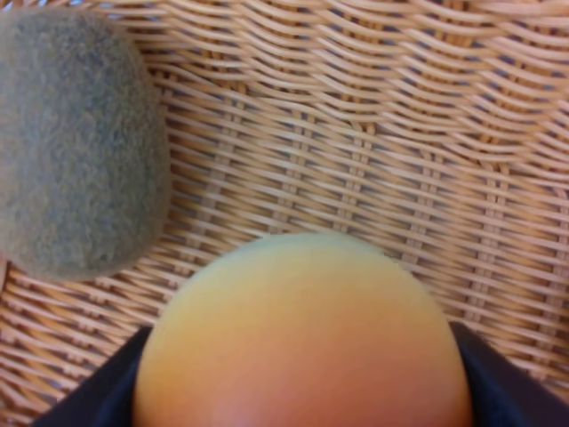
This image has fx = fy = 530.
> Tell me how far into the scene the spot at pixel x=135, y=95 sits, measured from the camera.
15.0 centimetres.
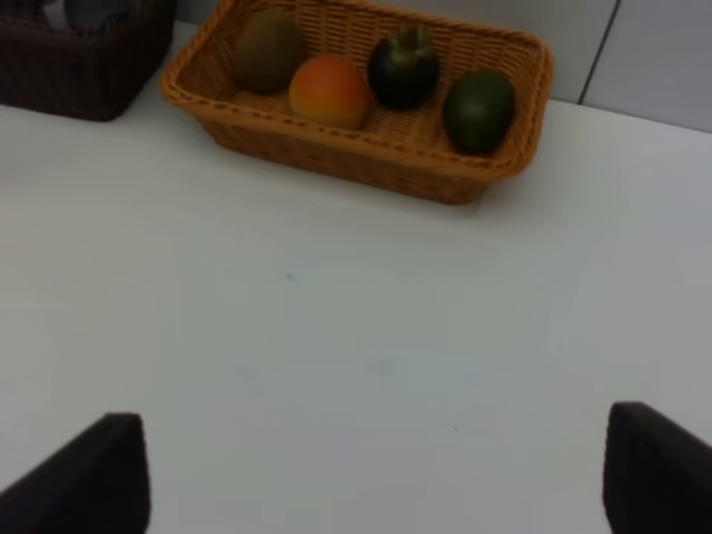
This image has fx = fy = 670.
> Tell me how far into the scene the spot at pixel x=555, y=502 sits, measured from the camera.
39.9 centimetres.
